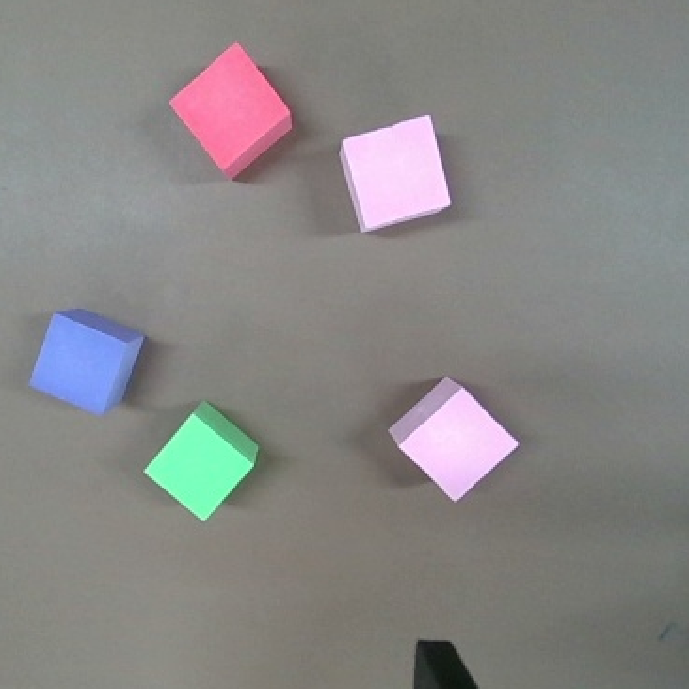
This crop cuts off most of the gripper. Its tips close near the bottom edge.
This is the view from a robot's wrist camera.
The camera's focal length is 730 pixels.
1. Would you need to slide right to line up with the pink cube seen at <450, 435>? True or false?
true
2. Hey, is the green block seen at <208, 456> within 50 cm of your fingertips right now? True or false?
true
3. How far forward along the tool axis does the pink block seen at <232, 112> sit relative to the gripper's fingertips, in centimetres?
around 35.7 cm
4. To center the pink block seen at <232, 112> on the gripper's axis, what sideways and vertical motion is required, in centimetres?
0.1 cm right / 23.4 cm up
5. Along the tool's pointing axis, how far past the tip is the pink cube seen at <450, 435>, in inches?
around 14.4 in
